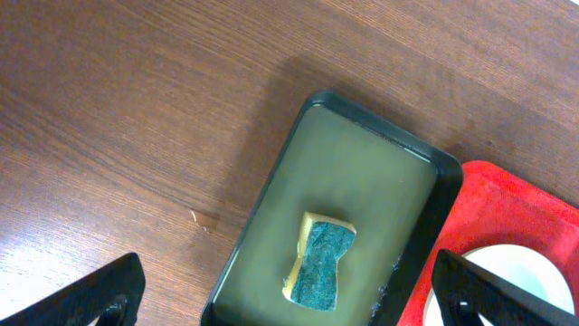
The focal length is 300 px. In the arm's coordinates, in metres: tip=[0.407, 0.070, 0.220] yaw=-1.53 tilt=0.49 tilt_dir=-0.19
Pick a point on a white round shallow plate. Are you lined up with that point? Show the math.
White round shallow plate: at (513, 262)
Going straight down, the gripper lands at: (264, 197)
Error right in the image: about 0.303 m
Error up in the image: about -0.079 m
Image right, in the arm's axes = (cos(yaw), sin(yaw)) = (cos(-1.53), sin(-1.53)) = (0.041, -0.999)
Image up, in the arm's axes = (-sin(yaw), cos(yaw)) = (0.999, 0.041)
Move = error right * image right + error up * image up = 0.303 * (0.041, -0.999) + (-0.079) * (0.999, 0.041) = (-0.066, -0.306) m
New position = tip + move = (0.407, 0.070) + (-0.066, -0.306) = (0.341, -0.236) m
Distance to move = sqrt((-0.066)^2 + (-0.306)^2) = 0.313 m
Lined up (within 0.02 m)? 0.313 >= 0.02, so no
